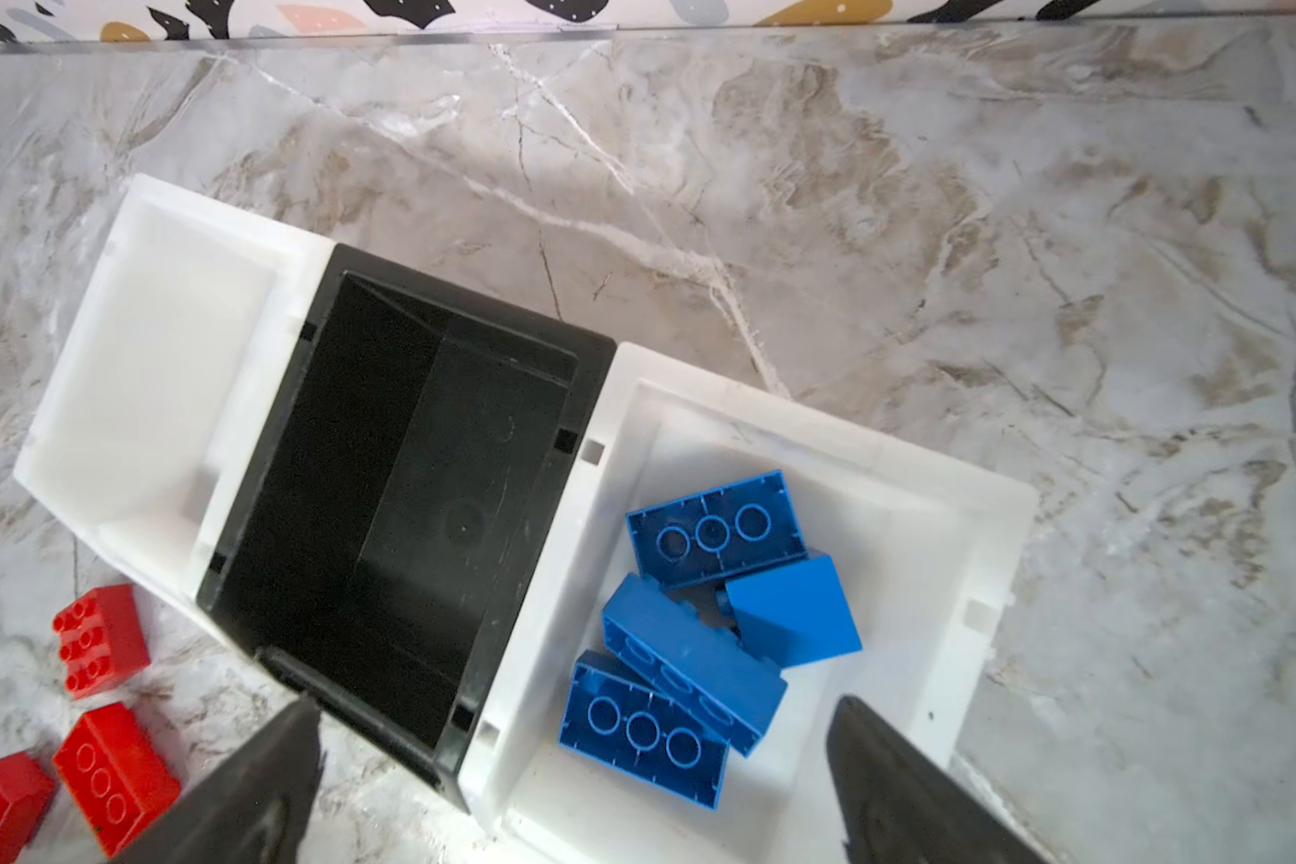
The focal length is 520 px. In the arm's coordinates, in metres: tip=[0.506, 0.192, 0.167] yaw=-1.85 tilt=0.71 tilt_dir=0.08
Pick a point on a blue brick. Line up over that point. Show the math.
Blue brick: at (691, 660)
Spot straight below the gripper: (645, 637)
Error right in the picture ~ 0.016 m
Error up in the picture ~ -0.007 m
Picture right, in the arm's axes = (cos(yaw), sin(yaw)) = (cos(-1.85), sin(-1.85)) = (-0.276, -0.961)
Picture up, in the arm's axes = (-sin(yaw), cos(yaw)) = (0.961, -0.276)
Move = error right * picture right + error up * picture up = 0.016 * (-0.276, -0.961) + (-0.007) * (0.961, -0.276) = (-0.011, -0.013) m
Goal = tip + move = (0.506, 0.192) + (-0.011, -0.013) = (0.495, 0.179) m
Length of the move = sqrt((-0.011)**2 + (-0.013)**2) = 0.017 m
Already lined up (within 0.02 m)? 0.017 < 0.02, so yes
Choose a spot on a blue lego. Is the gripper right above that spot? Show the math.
Blue lego: at (624, 724)
Spot straight below the gripper: (645, 637)
Error right in the picture ~ -0.014 m
Error up in the picture ~ -0.037 m
Picture right, in the arm's axes = (cos(yaw), sin(yaw)) = (cos(-1.85), sin(-1.85)) = (-0.276, -0.961)
Picture up, in the arm's axes = (-sin(yaw), cos(yaw)) = (0.961, -0.276)
Move = error right * picture right + error up * picture up = -0.014 * (-0.276, -0.961) + (-0.037) * (0.961, -0.276) = (-0.032, 0.024) m
Goal = tip + move = (0.506, 0.192) + (-0.032, 0.024) = (0.474, 0.216) m
Length of the move = sqrt((-0.032)**2 + 0.024**2) = 0.040 m
Lined up (within 0.02 m)? 0.040 >= 0.02, so no
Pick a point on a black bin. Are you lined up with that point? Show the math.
Black bin: at (377, 553)
Spot straight below the gripper: (645, 637)
Error right in the picture ~ -0.142 m
Error up in the picture ~ 0.024 m
Picture right, in the arm's axes = (cos(yaw), sin(yaw)) = (cos(-1.85), sin(-1.85)) = (-0.276, -0.961)
Picture up, in the arm's axes = (-sin(yaw), cos(yaw)) = (0.961, -0.276)
Move = error right * picture right + error up * picture up = -0.142 * (-0.276, -0.961) + 0.024 * (0.961, -0.276) = (0.062, 0.130) m
Goal = tip + move = (0.506, 0.192) + (0.062, 0.130) = (0.568, 0.322) m
Length of the move = sqrt(0.062**2 + 0.130**2) = 0.144 m
Lined up (within 0.02 m)? 0.144 >= 0.02, so no
